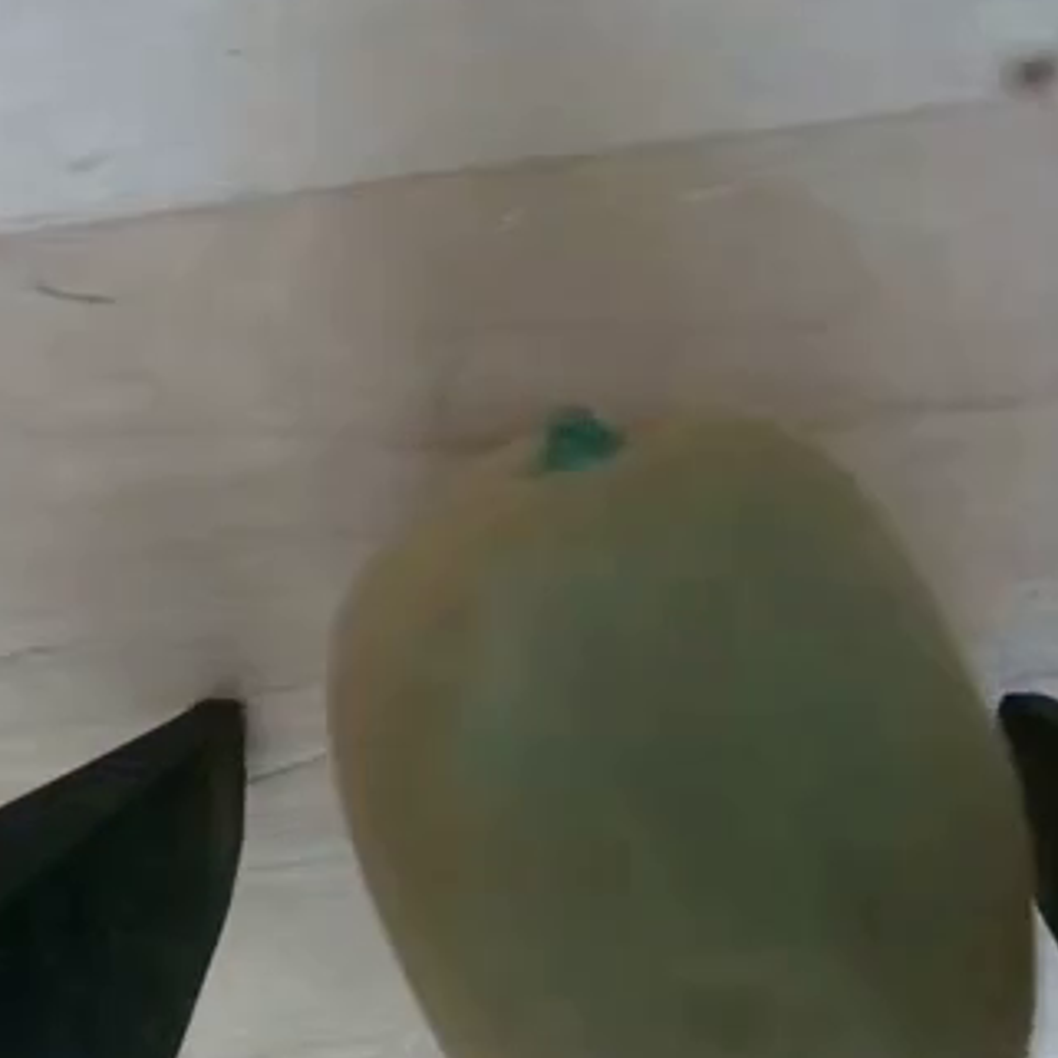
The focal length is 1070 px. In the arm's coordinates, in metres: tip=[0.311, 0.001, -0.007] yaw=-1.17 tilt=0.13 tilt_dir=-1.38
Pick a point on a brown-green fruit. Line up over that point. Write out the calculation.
Brown-green fruit: at (683, 772)
Spot straight below the gripper: (617, 733)
Gap right in the image ≈ 0.001 m
Gap up in the image ≈ 0.006 m, ignoring height (the point only appears below the landing spot because of the viewpoint)
Image right, in the arm's axes = (cos(yaw), sin(yaw)) = (cos(-1.17), sin(-1.17)) = (0.390, -0.921)
Image up, in the arm's axes = (-sin(yaw), cos(yaw)) = (0.921, 0.390)
Move = gap right × image right + gap up × image up = 0.001 × (0.390, -0.921) + 0.006 × (0.921, 0.390) = (0.006, 0.001) m
New position = tip + move = (0.311, 0.001) + (0.006, 0.001) = (0.317, 0.002) m
Length of the move = √(0.006² + 0.001²) = 0.006 m
Lined up already (within 0.02 m)? 0.006 < 0.02, so yes
